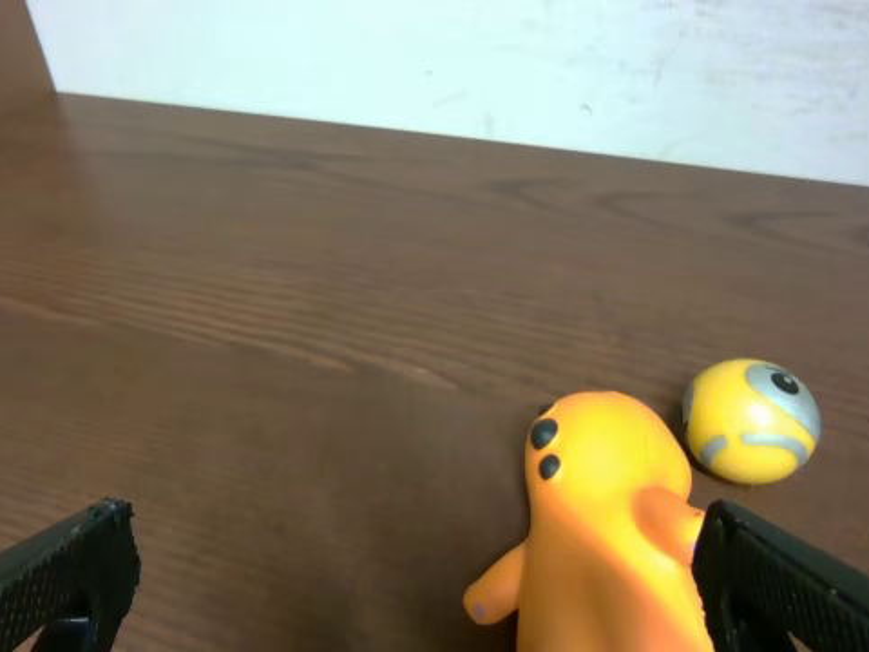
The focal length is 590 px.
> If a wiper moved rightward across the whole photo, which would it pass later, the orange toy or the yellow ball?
the yellow ball
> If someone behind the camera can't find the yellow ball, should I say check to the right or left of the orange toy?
right
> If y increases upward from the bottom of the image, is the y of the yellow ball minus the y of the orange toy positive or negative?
positive
